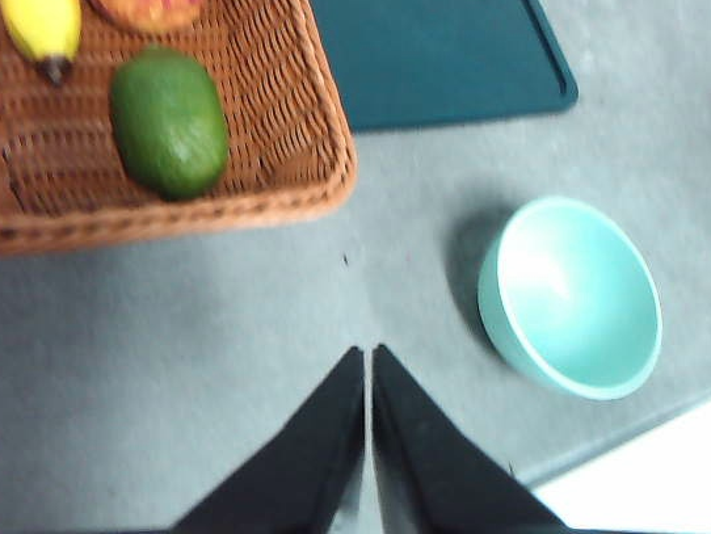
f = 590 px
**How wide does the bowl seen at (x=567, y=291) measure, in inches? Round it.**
5 in

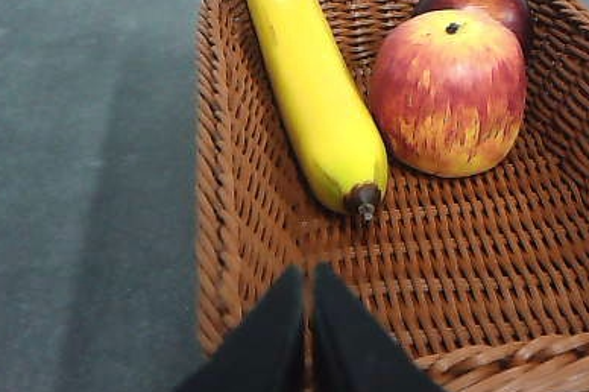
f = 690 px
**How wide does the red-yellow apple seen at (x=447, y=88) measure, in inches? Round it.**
3 in

